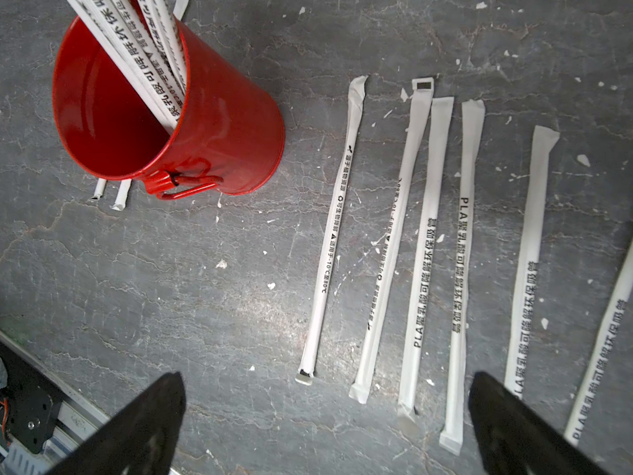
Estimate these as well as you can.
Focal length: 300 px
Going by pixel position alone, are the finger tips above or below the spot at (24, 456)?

Above

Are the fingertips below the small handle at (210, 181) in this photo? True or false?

True

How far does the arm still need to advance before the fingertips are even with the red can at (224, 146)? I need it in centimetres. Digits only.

11.6

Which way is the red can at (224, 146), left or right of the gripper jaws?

left

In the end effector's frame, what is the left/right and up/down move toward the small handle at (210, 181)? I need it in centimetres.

left by 7.6 / up by 2.5

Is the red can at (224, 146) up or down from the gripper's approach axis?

up

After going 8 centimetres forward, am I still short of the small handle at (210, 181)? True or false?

True

